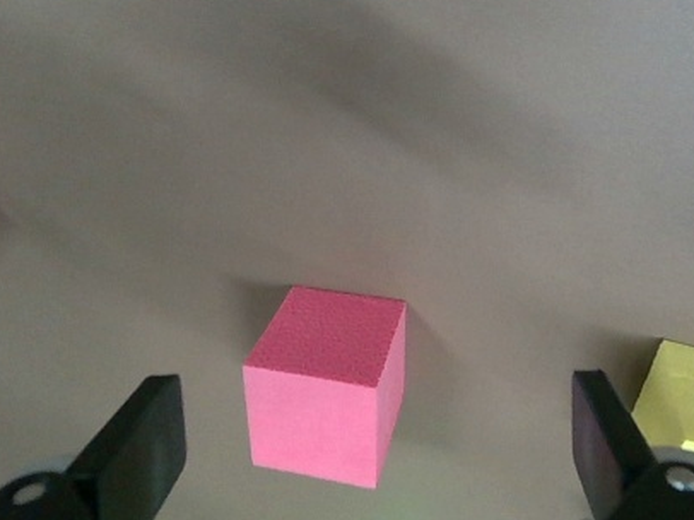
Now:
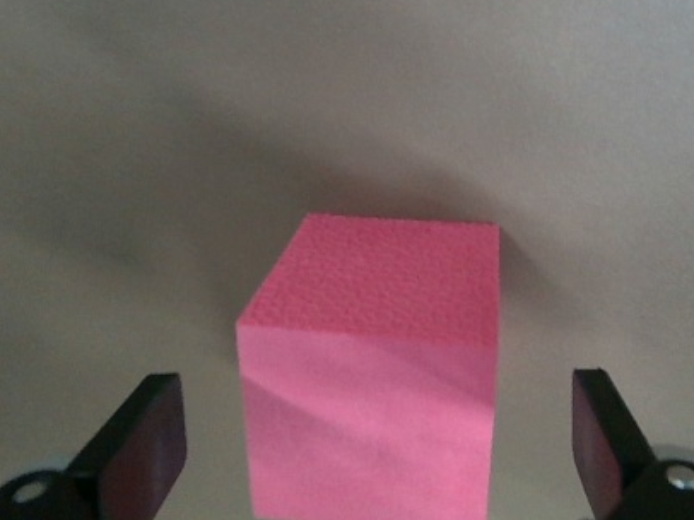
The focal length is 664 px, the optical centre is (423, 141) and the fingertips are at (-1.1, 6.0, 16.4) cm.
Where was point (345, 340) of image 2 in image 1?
[302, 378]
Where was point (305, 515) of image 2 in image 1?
[279, 465]
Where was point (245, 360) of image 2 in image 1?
[246, 383]
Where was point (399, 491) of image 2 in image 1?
[329, 457]
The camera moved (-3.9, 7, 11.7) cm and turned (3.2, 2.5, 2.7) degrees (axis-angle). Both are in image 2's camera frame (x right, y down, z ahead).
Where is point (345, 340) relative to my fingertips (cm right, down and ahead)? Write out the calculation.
In image 1: (302, 378)
Lens distortion: small
Corrected for the turn = (302, 378) rotated by (-3.2, -2.5, -2.7) degrees = (281, 429)
Disparity in y = 429 - 340 = 89 px
Pixels from centre = 429 - 141 = 288 px
Depth = (focal length * move down - pixels from centre * move ahead) / disparity = (664 * 7 - 288 * 11.7) / 89 = (4648 - 3369.6) / 89 = 1278.4 / 89 = 14.4 cm
Right of the camera = (x - centre x) * depth / focal length = (345 - 423) * 14.4 / 664 = -1.7 cm
Down from the camera = (y - centre y) * depth / focal length = (340 - 141) * 14.4 / 664 = 4.3 cm
From the fingertips = (right, down, depth) - fingertips = (-1.7, 4.3, 14.4) - (-1.1, 6.0, 16.4) = (-0.6, -1.7, -2.0) cm
Between the fingers? no
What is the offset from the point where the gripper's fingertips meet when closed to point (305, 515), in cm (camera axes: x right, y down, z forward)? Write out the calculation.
In image 1: (279, 465)
Lens distortion: small
Corrected for the turn = (279, 465) rotated by (-3.2, -2.5, -2.7) degrees = (261, 523)
Disparity in x = 261 - 305 = -44 px
Pixels from centre = 261 - 423 = -162 px
Depth = (focal length * move right - pixels from centre * move ahead) / disparity = (664 * (-3.9) - (-162) * 11.7) / (-44) = (-2589.6 - (-1895.4)) / (-44) = -694.2 / (-44) = 15.8 cm
Right of the camera ≈ -2.8 cm
Down from the camera ≈ 9.1 cm
From the fingertips = (right, down, depth) - fingertips = (-2.8, 9.1, 15.8) - (-1.1, 6.0, 16.4) = (-1.7, 3.1, -0.6) cm
Between the fingers? no
